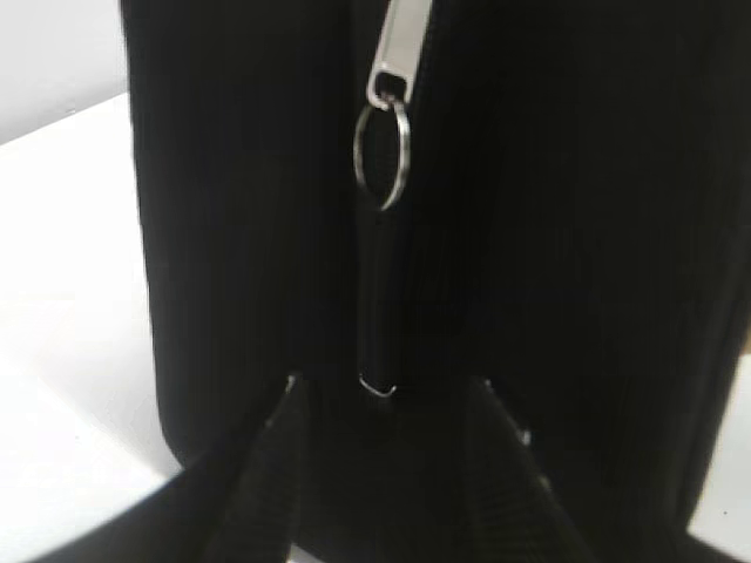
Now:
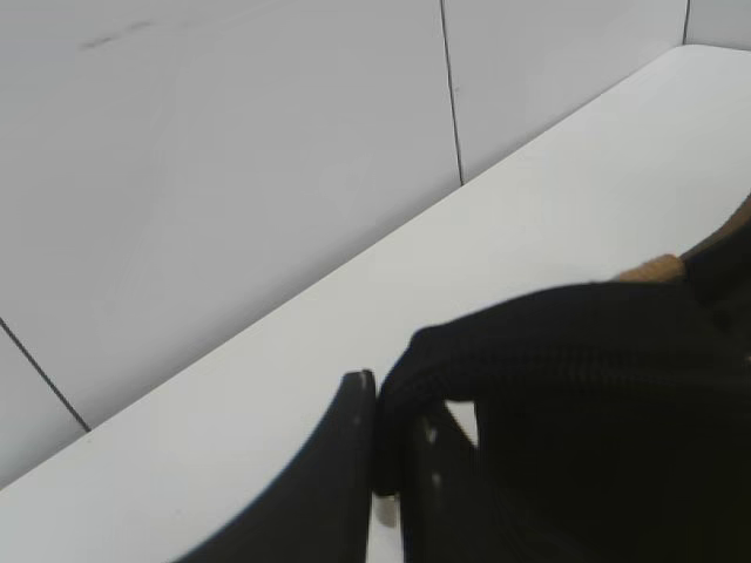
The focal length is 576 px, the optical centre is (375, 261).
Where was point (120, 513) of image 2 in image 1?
out of view
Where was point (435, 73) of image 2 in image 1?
out of view
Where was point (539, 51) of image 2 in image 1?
out of view
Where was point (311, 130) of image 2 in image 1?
out of view
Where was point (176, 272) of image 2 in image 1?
out of view
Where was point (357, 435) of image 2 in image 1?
on the gripper
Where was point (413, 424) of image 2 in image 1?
on the gripper
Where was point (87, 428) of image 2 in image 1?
out of view
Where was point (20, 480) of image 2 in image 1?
out of view
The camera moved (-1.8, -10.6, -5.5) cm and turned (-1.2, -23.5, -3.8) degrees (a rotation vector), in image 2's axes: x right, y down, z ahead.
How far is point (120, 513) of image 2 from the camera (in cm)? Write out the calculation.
Match in image 1: out of view, so can't triangulate
Estimated depth ≈ 34.4 cm
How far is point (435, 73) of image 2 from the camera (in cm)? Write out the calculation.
Match in image 1: out of view, so can't triangulate
Estimated depth ≈ 49.2 cm
